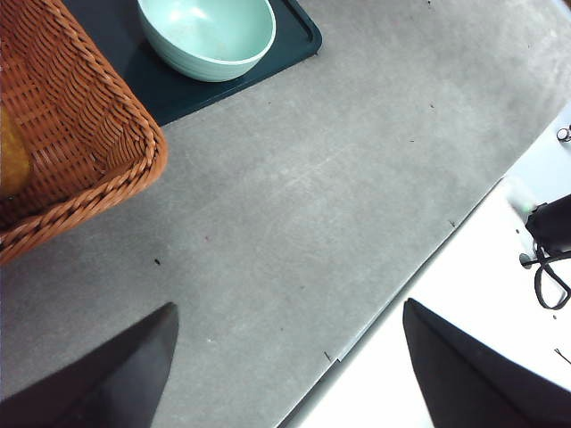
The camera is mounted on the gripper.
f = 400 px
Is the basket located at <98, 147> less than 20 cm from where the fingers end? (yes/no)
No
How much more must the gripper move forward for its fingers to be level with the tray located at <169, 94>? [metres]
0.273 m
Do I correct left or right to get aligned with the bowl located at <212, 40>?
Left
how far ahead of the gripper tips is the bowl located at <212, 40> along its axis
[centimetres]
33.8 cm
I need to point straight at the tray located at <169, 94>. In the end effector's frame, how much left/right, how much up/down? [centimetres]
11.0 cm left, then 4.5 cm up
